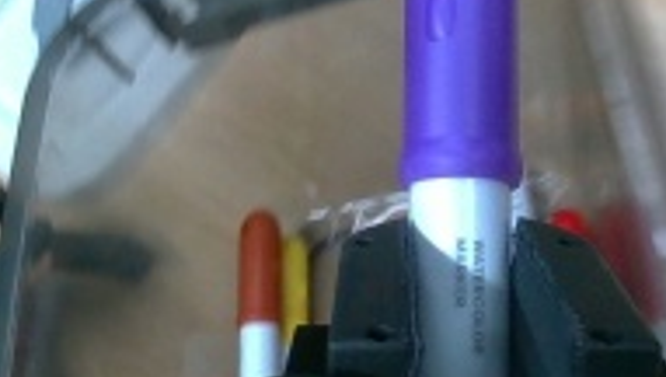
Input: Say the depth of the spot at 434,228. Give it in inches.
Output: It's about 3.9 in away.
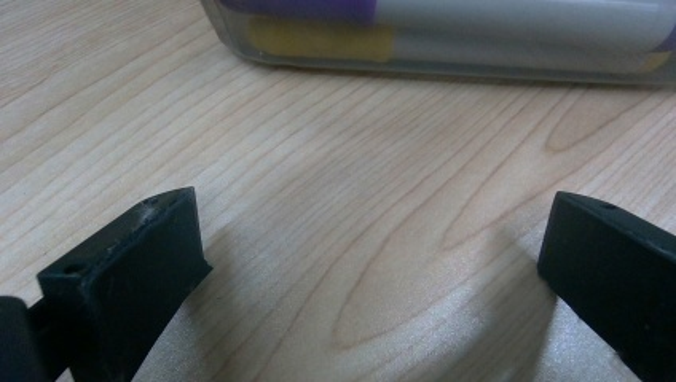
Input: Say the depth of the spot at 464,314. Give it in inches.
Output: It's about 3.6 in away.
